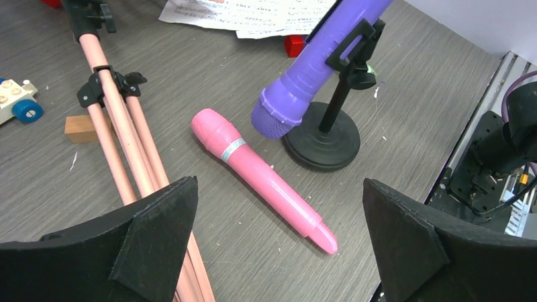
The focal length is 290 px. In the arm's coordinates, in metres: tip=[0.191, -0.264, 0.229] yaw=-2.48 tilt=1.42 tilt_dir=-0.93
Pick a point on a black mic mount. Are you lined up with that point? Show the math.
Black mic mount: pixel (321, 142)
Spot straight below the gripper: (251, 262)
Error right in the picture ≈ 0.083 m
Error up in the picture ≈ 0.152 m
Picture right, in the arm's axes = (cos(yaw), sin(yaw)) = (cos(-2.48), sin(-2.48)) = (-0.789, -0.614)
Picture up, in the arm's axes = (-sin(yaw), cos(yaw)) = (0.614, -0.789)
Move = error right × picture right + error up × picture up = 0.083 × (-0.789, -0.614) + 0.152 × (0.614, -0.789) = (0.028, -0.171) m
Goal = tip + move = (0.191, -0.264) + (0.028, -0.171) = (0.219, -0.435) m
Distance to move = √(0.028² + (-0.171)²) = 0.173 m
Lined up (within 0.02 m)? 0.173 ≥ 0.02, so no
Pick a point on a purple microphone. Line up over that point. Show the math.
Purple microphone: pixel (281, 107)
Spot straight below the gripper: (251, 262)
Error right in the picture ≈ 0.014 m
Error up in the picture ≈ 0.132 m
Picture right, in the arm's axes = (cos(yaw), sin(yaw)) = (cos(-2.48), sin(-2.48)) = (-0.789, -0.614)
Picture up, in the arm's axes = (-sin(yaw), cos(yaw)) = (0.614, -0.789)
Move = error right × picture right + error up × picture up = 0.014 × (-0.789, -0.614) + 0.132 × (0.614, -0.789) = (0.070, -0.113) m
Goal = tip + move = (0.191, -0.264) + (0.070, -0.113) = (0.261, -0.377) m
Distance to move = √(0.070² + (-0.113)²) = 0.133 m
Lined up before moving (within 0.02 m)? 0.133 ≥ 0.02, so no
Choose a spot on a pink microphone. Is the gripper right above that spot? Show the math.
Pink microphone: pixel (216, 132)
Spot straight below the gripper: (251, 262)
Error right in the picture ≈ -0.054 m
Error up in the picture ≈ 0.139 m
Picture right, in the arm's axes = (cos(yaw), sin(yaw)) = (cos(-2.48), sin(-2.48)) = (-0.789, -0.614)
Picture up, in the arm's axes = (-sin(yaw), cos(yaw)) = (0.614, -0.789)
Move = error right × picture right + error up × picture up = -0.054 × (-0.789, -0.614) + 0.139 × (0.614, -0.789) = (0.128, -0.077) m
Goal = tip + move = (0.191, -0.264) + (0.128, -0.077) = (0.319, -0.341) m
Distance to move = √(0.128² + (-0.077)²) = 0.149 m
Lined up (within 0.02 m)? 0.149 ≥ 0.02, so no
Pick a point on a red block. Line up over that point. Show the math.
Red block: pixel (293, 40)
Spot straight below the gripper: (251, 262)
Error right in the picture ≈ 0.044 m
Error up in the picture ≈ 0.331 m
Picture right, in the arm's axes = (cos(yaw), sin(yaw)) = (cos(-2.48), sin(-2.48)) = (-0.789, -0.614)
Picture up, in the arm's axes = (-sin(yaw), cos(yaw)) = (0.614, -0.789)
Move = error right × picture right + error up × picture up = 0.044 × (-0.789, -0.614) + 0.331 × (0.614, -0.789) = (0.169, -0.288) m
Goal = tip + move = (0.191, -0.264) + (0.169, -0.288) = (0.360, -0.552) m
Distance to move = √(0.169² + (-0.288)²) = 0.334 m
Lined up before moving (within 0.02 m)? 0.334 ≥ 0.02, so no
